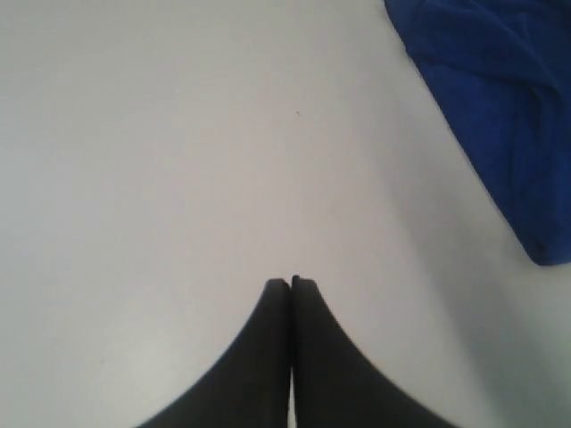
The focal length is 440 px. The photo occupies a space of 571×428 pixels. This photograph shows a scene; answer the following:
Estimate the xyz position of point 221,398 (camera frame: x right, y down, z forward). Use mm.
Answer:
(-9, 30, 66)

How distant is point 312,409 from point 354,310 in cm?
30.2

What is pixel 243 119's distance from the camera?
1.447 ft

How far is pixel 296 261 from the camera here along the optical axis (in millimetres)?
375

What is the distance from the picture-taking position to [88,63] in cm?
48.6

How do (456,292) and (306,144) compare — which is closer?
(456,292)

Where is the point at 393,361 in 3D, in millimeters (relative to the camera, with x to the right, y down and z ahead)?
(83, 127, 336)

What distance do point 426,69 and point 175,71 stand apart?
0.857ft

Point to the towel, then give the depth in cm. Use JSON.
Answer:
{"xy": [500, 99], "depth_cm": 40.4}

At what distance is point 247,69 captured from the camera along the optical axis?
46.7 cm

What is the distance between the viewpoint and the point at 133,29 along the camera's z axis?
0.502 meters

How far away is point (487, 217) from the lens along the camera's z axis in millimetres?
379

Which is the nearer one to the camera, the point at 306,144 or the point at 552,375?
the point at 552,375

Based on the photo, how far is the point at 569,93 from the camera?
398mm

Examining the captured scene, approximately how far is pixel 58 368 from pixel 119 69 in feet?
0.987

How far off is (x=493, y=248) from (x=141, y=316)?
0.976 feet

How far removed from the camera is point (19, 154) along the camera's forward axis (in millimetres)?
443

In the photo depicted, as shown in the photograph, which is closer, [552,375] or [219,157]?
[552,375]
